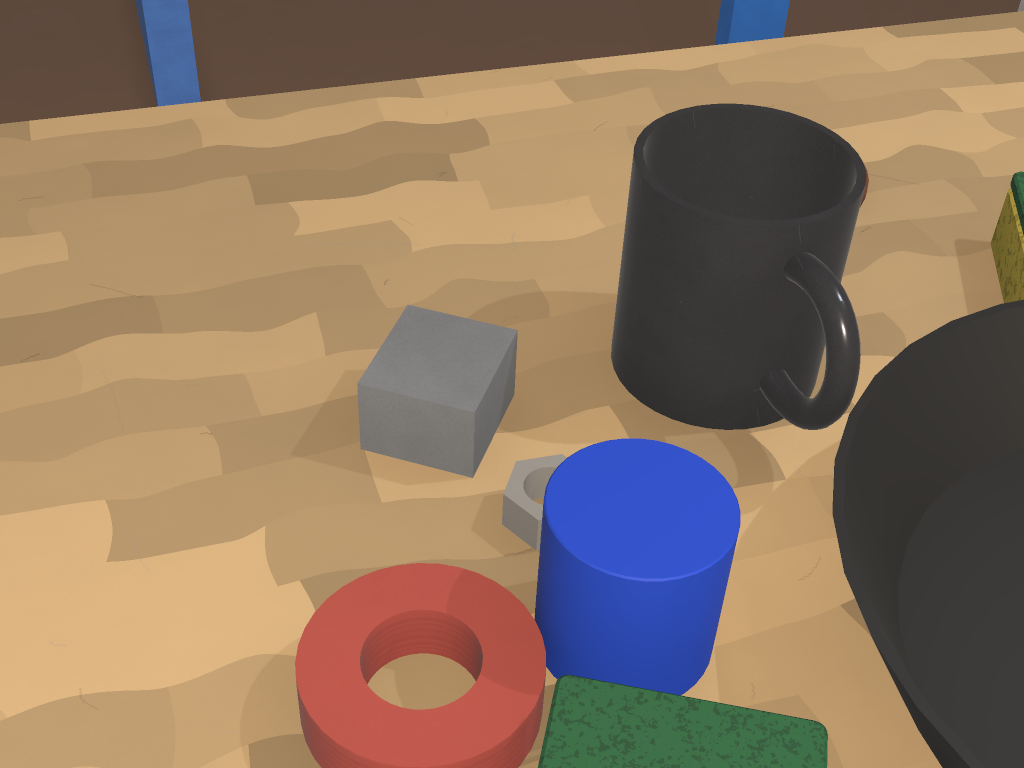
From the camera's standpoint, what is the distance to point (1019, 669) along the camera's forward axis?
0.365m

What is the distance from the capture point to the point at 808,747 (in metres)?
0.310

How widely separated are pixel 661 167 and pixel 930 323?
0.413 feet

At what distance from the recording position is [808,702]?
0.358m

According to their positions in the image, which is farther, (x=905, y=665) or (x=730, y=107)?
(x=730, y=107)

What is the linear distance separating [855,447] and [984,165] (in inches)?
10.17

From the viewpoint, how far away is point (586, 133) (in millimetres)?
585

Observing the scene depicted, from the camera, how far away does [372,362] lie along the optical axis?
416mm

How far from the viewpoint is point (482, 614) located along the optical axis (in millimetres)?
353

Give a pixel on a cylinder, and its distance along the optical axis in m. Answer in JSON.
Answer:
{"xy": [634, 564], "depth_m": 0.323}

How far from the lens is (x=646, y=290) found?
423 mm

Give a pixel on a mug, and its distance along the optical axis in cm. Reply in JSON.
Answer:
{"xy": [736, 279], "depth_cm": 40.0}

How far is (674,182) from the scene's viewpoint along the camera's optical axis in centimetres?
45.3

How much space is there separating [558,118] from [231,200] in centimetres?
15.5

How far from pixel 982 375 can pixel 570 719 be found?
194 millimetres

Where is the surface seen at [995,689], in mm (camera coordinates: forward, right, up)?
(359, 132, -84)

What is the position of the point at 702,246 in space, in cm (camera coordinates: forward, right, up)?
(39.7, 5.8, 4.2)

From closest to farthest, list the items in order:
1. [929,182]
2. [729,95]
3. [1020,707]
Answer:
[1020,707], [929,182], [729,95]

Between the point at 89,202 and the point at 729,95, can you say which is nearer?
the point at 89,202
